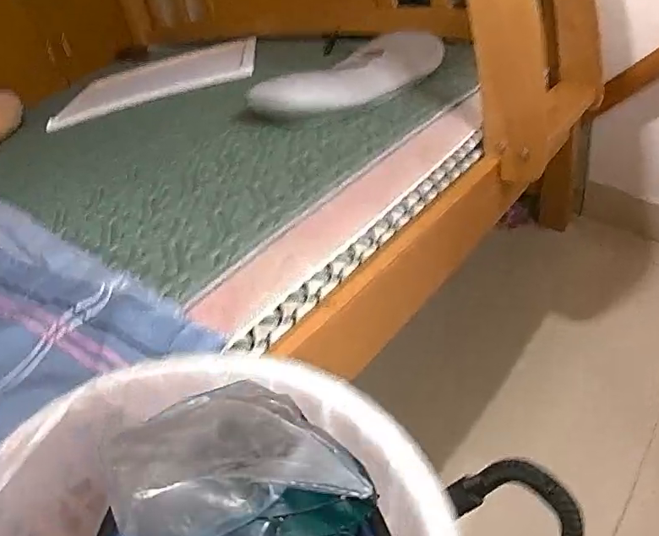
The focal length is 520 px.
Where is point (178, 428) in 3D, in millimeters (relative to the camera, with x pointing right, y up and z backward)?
(-30, -32, -97)

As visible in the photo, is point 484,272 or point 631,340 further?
point 484,272

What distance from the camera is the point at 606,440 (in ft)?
2.145

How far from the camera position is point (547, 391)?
742mm

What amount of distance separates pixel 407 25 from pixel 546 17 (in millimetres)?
340

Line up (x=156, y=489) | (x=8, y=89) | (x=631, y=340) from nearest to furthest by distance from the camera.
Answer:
(x=156, y=489), (x=631, y=340), (x=8, y=89)

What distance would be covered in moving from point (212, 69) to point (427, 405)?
0.891 meters

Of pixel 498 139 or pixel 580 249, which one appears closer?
pixel 498 139

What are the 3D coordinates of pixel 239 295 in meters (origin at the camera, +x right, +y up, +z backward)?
(-0.076, -0.023, -0.435)

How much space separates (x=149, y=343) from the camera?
1.258 ft

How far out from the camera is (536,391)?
74.4 cm

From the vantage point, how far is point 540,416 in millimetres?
704

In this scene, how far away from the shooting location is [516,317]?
88.3 cm

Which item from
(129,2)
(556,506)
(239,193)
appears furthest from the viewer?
(129,2)

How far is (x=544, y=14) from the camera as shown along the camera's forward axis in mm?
860

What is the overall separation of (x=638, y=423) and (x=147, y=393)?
0.717 meters

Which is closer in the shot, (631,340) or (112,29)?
(631,340)

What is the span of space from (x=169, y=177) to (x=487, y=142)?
16.37 inches

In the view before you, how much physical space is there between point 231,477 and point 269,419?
0.018 m

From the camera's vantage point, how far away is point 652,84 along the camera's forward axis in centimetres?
88.3

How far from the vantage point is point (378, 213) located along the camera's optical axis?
530 mm

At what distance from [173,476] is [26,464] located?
231 mm

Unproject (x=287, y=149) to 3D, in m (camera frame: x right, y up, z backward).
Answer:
(-0.051, 0.156, -0.669)
